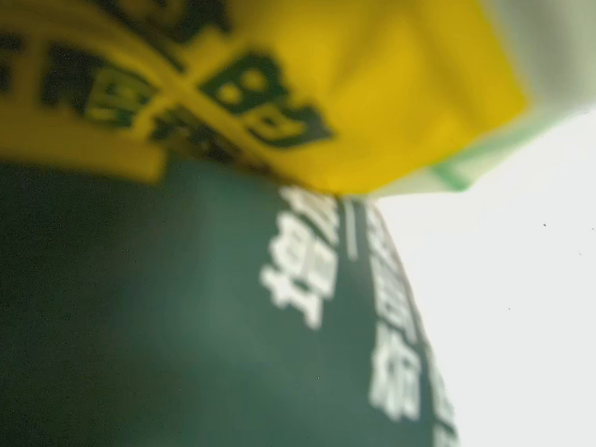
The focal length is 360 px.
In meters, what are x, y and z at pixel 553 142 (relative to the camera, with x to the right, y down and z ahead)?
(0.292, -0.089, 0.442)

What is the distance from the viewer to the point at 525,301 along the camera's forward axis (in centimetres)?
49.8

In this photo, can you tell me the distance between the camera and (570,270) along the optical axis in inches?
19.04

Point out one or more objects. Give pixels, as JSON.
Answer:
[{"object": "bag", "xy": [143, 9]}]

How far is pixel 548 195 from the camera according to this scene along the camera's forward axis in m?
0.46

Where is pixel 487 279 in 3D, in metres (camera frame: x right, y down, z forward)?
(0.240, 0.067, 0.494)

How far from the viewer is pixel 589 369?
51.3 centimetres

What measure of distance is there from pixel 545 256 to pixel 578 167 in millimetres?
106

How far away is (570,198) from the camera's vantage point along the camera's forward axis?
459 mm

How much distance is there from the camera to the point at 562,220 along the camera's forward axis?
468 millimetres

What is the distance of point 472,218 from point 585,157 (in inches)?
5.21

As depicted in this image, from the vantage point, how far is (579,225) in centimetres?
46.8

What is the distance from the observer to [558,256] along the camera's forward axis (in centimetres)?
48.0
